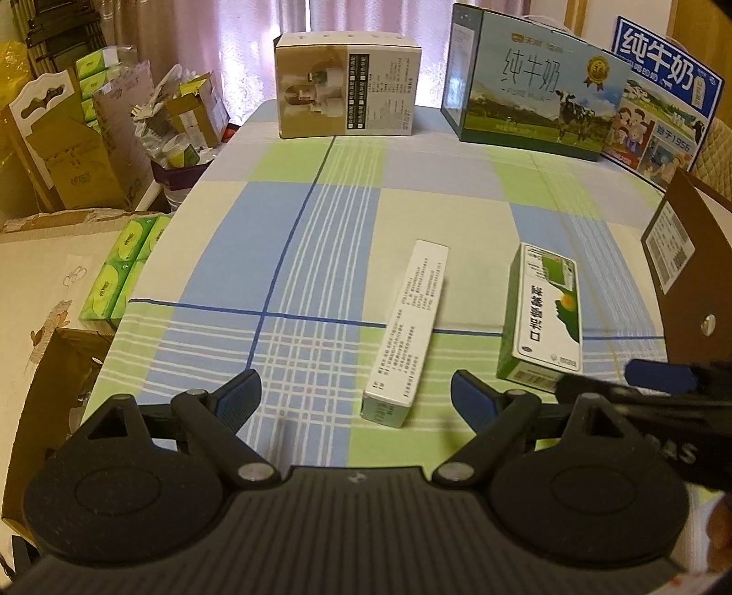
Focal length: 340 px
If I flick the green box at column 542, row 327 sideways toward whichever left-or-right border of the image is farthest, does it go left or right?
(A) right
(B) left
(B) left
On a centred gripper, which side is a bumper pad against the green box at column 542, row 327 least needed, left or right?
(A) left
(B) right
(A) left
